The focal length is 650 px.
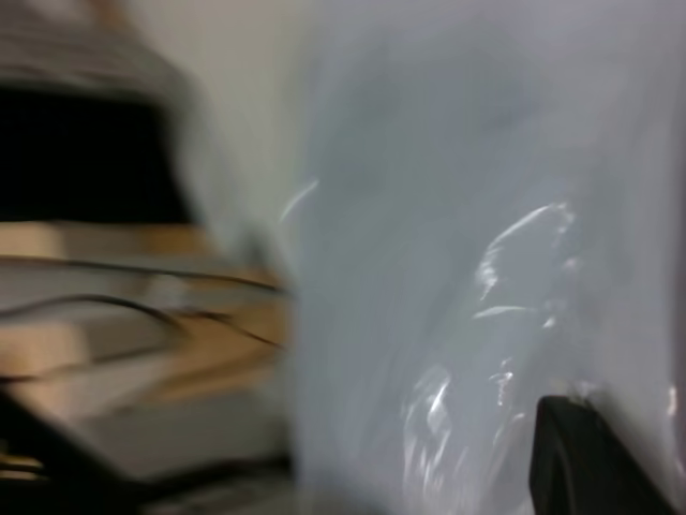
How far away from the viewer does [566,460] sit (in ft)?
0.331

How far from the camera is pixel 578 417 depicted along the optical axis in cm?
11.1

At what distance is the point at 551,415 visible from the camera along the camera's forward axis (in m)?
0.116

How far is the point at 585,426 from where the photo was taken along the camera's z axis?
0.108 metres
